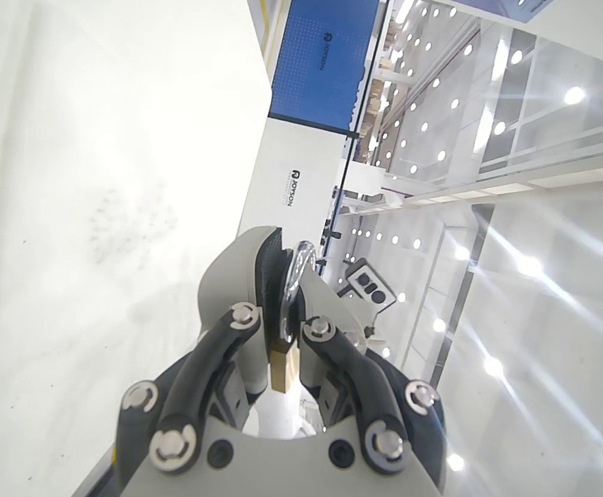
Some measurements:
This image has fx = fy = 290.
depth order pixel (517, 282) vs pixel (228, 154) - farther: pixel (517, 282)
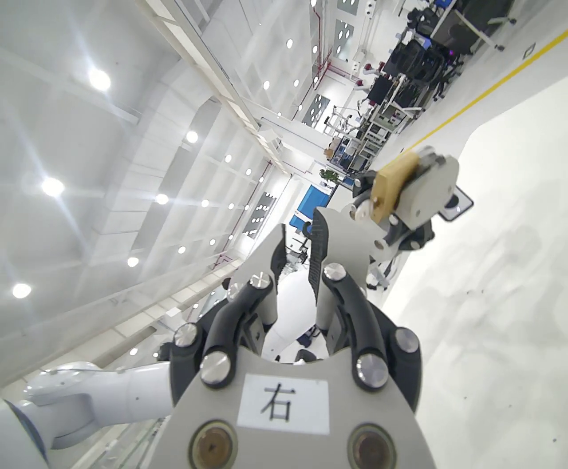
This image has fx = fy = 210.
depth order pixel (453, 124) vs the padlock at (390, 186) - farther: pixel (453, 124)
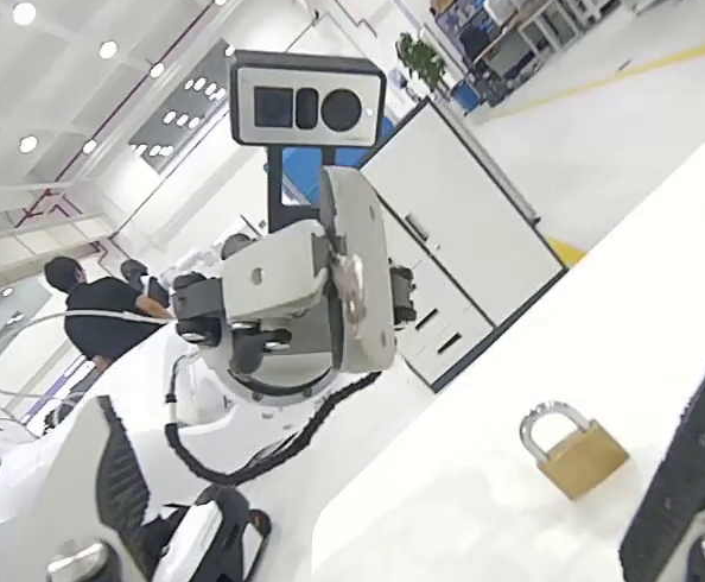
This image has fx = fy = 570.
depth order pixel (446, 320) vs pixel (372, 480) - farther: pixel (446, 320)
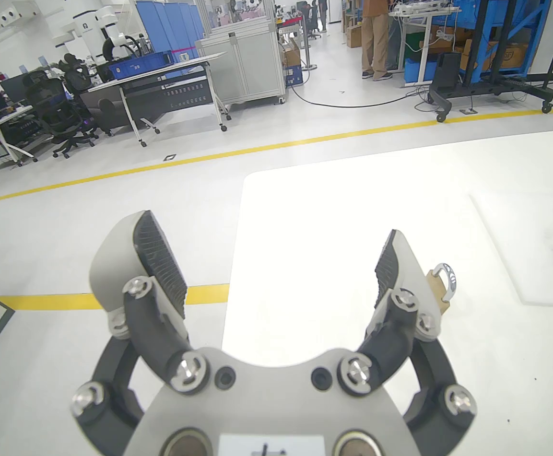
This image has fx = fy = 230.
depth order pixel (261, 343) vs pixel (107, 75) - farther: pixel (107, 75)
